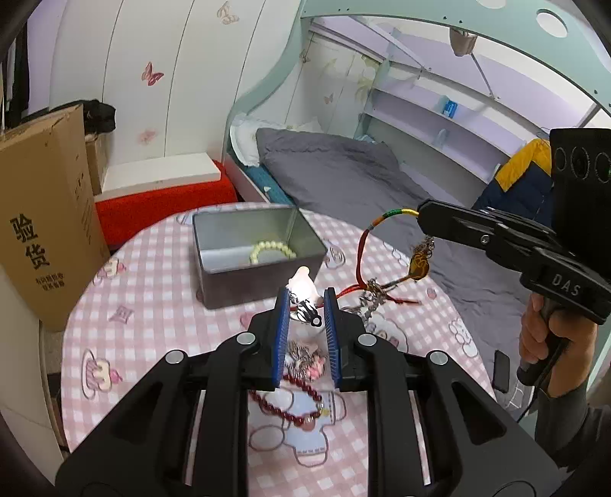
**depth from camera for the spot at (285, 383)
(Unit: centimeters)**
19.8 centimeters.

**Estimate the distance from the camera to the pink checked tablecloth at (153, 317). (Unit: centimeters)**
20.4 centimeters.

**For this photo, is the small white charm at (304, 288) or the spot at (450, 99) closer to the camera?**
The small white charm at (304, 288).

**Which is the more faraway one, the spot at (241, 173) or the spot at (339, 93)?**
The spot at (339, 93).

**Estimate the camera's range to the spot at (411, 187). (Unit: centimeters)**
134.5 centimeters.

